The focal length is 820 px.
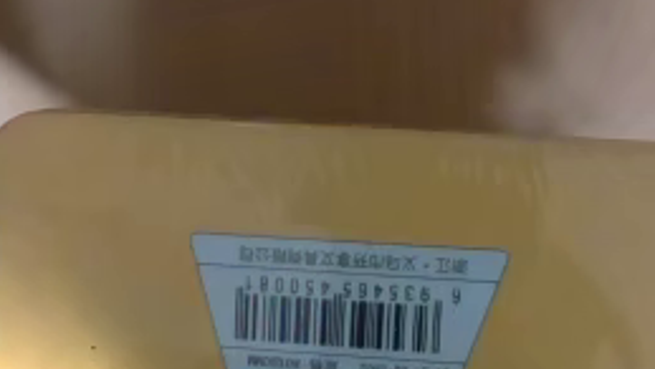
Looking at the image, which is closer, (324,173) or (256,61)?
(324,173)

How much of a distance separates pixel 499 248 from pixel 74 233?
0.04m

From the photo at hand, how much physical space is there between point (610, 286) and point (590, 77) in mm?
72

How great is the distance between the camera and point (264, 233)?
0.265 ft

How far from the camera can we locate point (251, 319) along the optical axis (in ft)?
0.27

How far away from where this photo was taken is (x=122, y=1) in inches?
5.58

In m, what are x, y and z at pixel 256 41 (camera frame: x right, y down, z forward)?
(-0.012, -0.024, 0.143)

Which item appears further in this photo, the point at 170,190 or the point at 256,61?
the point at 256,61

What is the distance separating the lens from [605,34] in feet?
0.46

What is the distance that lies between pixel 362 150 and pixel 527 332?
0.94 inches

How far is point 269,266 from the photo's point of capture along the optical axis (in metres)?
0.08

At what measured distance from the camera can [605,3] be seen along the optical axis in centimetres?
13.9

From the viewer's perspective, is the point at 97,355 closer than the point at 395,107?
Yes

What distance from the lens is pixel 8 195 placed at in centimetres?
8.4

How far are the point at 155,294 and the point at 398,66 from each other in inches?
2.93

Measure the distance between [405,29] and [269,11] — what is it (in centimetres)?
2.3

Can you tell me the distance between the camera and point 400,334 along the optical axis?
80mm

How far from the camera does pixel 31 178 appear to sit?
0.08 metres

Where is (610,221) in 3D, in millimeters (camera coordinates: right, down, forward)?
(27, 4, 78)

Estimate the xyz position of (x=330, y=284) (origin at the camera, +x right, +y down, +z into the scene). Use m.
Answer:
(0.000, 0.010, 0.080)
